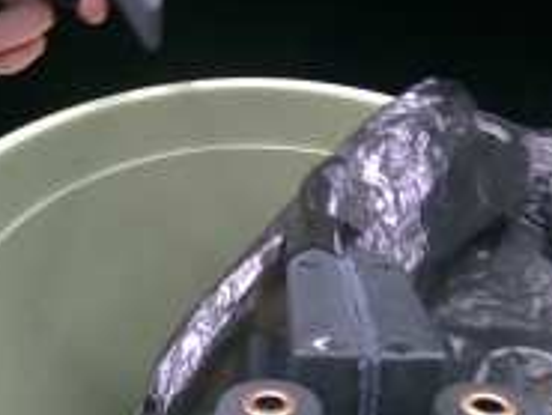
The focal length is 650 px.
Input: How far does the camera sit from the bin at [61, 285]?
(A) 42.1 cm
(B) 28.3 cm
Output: B
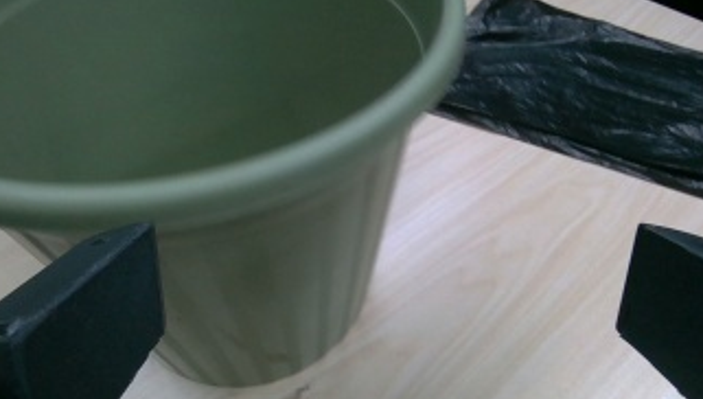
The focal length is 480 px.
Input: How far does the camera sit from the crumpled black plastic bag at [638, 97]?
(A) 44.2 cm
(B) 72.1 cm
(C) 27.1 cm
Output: A
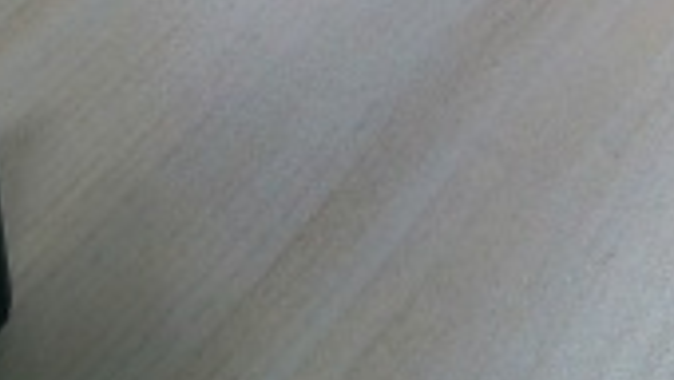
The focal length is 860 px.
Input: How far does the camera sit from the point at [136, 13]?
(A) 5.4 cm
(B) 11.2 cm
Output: B
